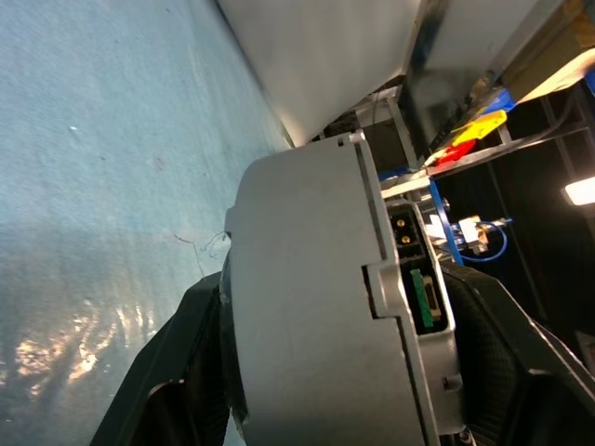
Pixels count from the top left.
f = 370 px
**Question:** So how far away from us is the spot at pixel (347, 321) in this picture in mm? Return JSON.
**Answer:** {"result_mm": 63}

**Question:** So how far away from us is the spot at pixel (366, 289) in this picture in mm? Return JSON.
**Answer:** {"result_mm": 65}

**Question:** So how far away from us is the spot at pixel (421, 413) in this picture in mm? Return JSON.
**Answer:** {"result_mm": 61}

